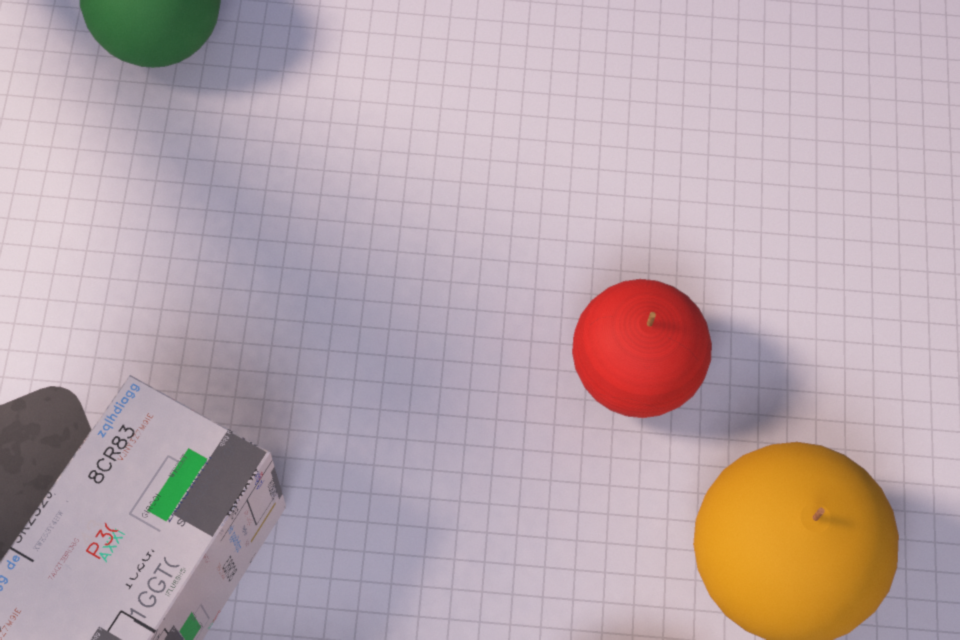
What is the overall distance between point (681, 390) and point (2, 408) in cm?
30.5

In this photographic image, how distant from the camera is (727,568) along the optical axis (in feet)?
2.138

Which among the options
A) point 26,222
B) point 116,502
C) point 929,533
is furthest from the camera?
point 26,222

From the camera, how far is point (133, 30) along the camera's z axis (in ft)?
2.467

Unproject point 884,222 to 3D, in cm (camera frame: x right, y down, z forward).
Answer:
(19.5, -4.7, 78.0)

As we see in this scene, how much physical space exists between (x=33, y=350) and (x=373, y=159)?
184 millimetres

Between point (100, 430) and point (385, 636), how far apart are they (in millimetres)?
153

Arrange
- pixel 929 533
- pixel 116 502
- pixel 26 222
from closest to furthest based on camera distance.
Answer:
pixel 116 502 < pixel 929 533 < pixel 26 222

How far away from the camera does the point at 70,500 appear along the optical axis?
63.4 cm

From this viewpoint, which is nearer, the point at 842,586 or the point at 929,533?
the point at 842,586

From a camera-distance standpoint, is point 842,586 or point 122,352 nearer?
point 842,586

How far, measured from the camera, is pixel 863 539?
643 mm

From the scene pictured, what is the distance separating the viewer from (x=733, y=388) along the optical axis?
0.745 metres

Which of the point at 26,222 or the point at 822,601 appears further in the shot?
the point at 26,222

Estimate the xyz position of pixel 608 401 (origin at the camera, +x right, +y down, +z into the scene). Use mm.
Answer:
(56, 36, 707)

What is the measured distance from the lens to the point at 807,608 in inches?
25.24

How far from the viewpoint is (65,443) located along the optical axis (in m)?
0.725

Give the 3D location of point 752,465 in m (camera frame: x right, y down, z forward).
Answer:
(0.112, 0.060, 0.663)

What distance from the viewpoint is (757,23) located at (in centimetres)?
82.1

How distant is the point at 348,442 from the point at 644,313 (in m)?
0.146

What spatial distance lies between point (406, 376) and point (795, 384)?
17.9 centimetres

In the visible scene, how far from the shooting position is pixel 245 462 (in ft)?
2.105

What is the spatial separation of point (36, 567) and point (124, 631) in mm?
43
